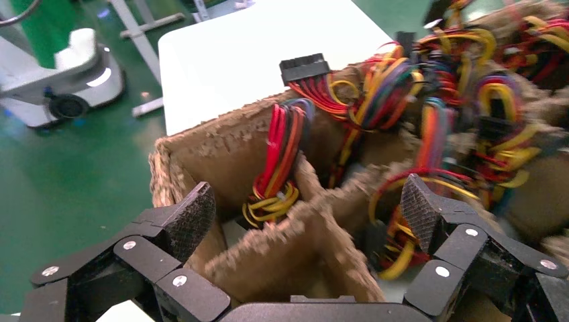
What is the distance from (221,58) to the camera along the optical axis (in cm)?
78.4

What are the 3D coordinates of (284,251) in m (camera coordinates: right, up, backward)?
(-0.001, -0.063, -0.213)

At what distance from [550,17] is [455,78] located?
108mm

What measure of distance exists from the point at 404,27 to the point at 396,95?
1887 mm

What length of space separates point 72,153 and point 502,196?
6.374ft

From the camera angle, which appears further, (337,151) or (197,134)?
(337,151)

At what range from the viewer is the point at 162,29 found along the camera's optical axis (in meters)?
2.222

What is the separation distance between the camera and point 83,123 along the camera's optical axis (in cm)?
174.0

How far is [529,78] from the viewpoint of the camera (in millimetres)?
274

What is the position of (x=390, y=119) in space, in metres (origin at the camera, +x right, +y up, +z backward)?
(0.075, 0.032, -0.210)

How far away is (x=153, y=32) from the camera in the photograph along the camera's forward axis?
2.210 m

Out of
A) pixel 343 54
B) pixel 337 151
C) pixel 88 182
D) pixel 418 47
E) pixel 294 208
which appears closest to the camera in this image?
pixel 294 208

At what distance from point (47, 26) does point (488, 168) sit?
1.534 meters

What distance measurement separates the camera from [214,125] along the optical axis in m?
0.243

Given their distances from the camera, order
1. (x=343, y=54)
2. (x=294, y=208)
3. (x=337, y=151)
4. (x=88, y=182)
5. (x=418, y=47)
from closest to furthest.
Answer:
1. (x=294, y=208)
2. (x=418, y=47)
3. (x=337, y=151)
4. (x=343, y=54)
5. (x=88, y=182)

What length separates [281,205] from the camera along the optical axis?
24.2 cm

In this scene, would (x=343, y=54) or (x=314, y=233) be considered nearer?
(x=314, y=233)

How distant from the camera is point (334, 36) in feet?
2.494

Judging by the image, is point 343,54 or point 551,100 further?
point 343,54

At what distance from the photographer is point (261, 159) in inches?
11.06

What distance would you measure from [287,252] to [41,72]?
1.899 meters

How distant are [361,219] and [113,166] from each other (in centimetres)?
158.0

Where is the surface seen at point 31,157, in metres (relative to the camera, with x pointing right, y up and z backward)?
(-1.460, 0.037, -1.662)
